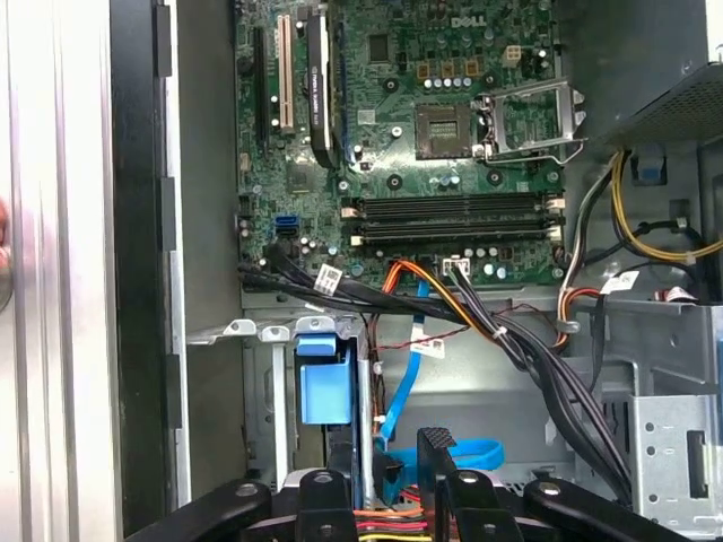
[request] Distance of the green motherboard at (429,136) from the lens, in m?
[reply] around 0.338 m
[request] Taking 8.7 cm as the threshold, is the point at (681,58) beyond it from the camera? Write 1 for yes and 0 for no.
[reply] 1
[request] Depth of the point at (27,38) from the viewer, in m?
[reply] around 0.373 m
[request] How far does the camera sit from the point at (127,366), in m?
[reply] around 0.186 m
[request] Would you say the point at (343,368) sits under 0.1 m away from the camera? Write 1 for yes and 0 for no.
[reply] 0
